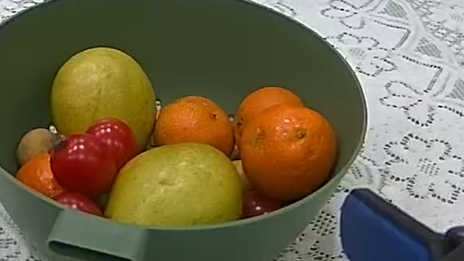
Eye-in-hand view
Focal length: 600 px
To pick up the small red fruit at pixel (x=82, y=166), how wide is it across? -> ~3.0cm.
Tell me how far into the scene the green bowl at pixel (x=201, y=40) sits, measured from the camera. -> ~36.3cm.
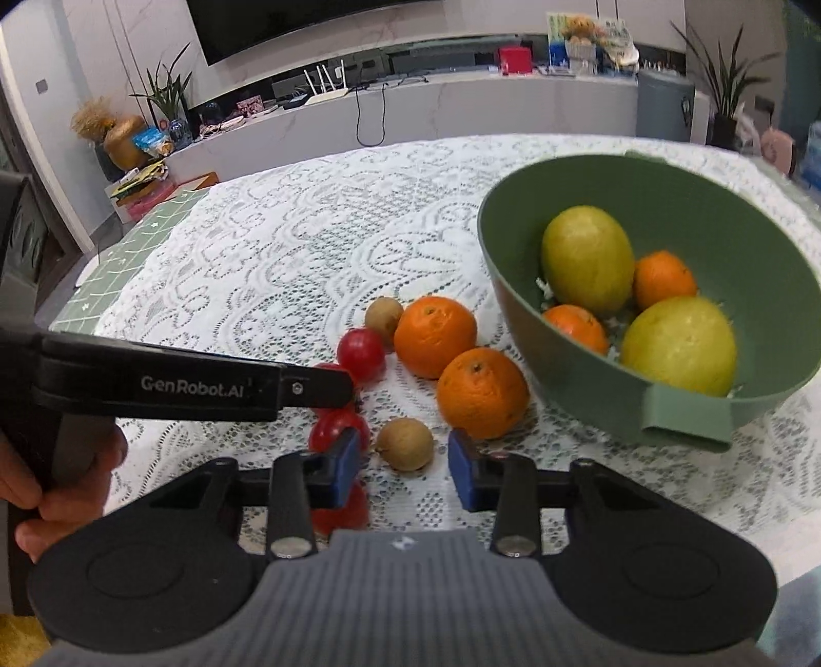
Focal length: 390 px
To pick up the small brown round fruit at pixel (x=406, y=440), how wide is it across? -> ~2.7cm.
Tell me how far into the scene the small brown round fruit at pixel (x=406, y=440) sits, measured from the camera. -> ~17.3cm.
